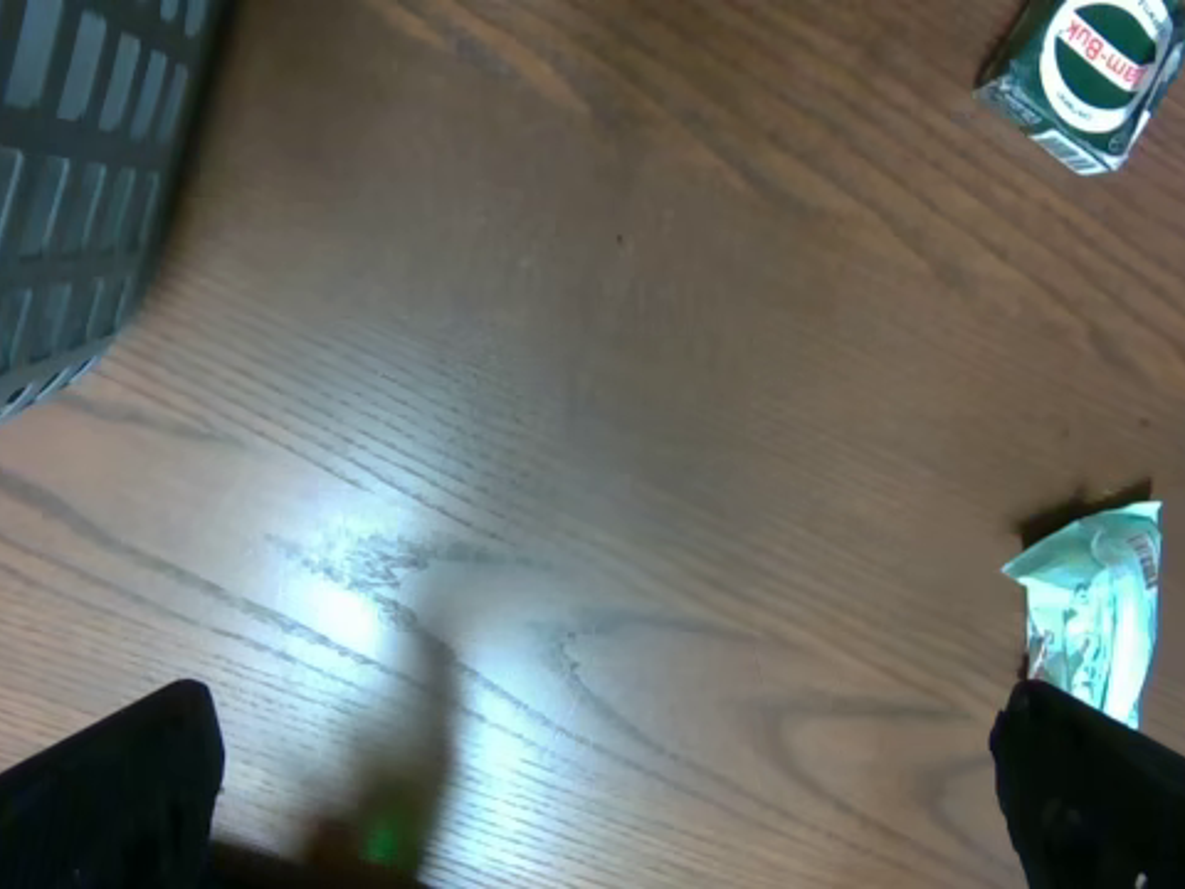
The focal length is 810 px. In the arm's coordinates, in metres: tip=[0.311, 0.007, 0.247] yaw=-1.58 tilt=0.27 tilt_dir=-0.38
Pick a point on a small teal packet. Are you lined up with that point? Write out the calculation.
Small teal packet: pixel (1085, 571)
Where the gripper would land: (539, 403)
Offset right in the picture ≈ 0.261 m
Offset up in the picture ≈ -0.082 m
Picture right, in the arm's axes = (cos(yaw), sin(yaw)) = (cos(-1.58), sin(-1.58)) = (-0.009, -1.000)
Picture up, in the arm's axes = (-sin(yaw), cos(yaw)) = (1.000, -0.009)
Move = offset right · picture right + offset up · picture up = 0.261 · (-0.009, -1.000) + (-0.082) · (1.000, -0.009) = (-0.084, -0.260) m
Goal = tip + move = (0.311, 0.007) + (-0.084, -0.260) = (0.227, -0.253) m
Distance to move = √((-0.084)² + (-0.260)²) = 0.273 m
Lined up (within 0.02 m)? 0.273 ≥ 0.02, so no
